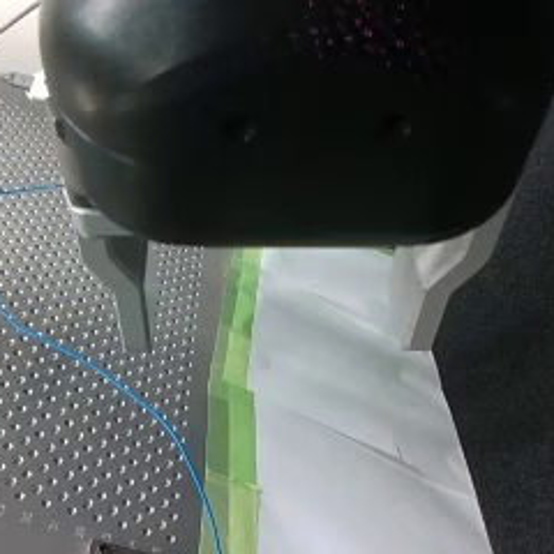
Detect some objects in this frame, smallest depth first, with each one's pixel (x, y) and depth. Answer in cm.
1. green masking tape: [231, 481]; 61.5 cm
2. white paper sheet: [356, 435]; 74.5 cm

